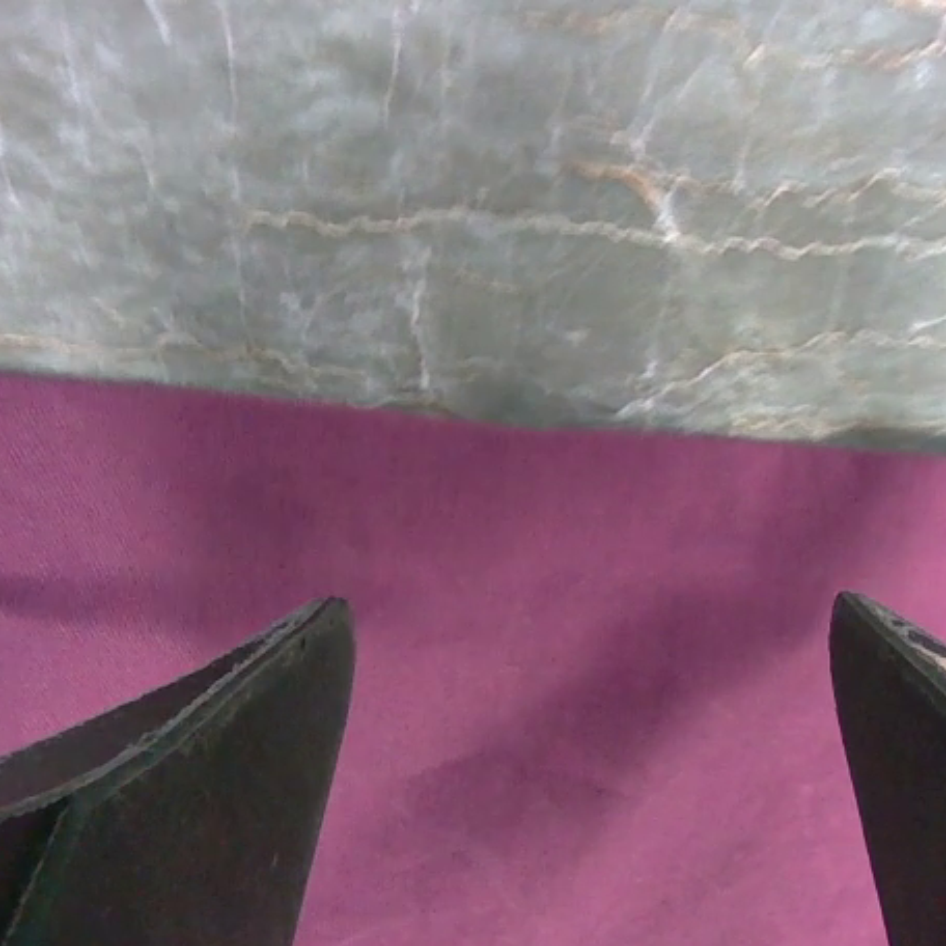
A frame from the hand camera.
* **lateral move to align with the cloth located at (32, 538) (m; use signs: + is left):** 0.091
* **the cloth depth along approach from the fingertips (m):** 0.008
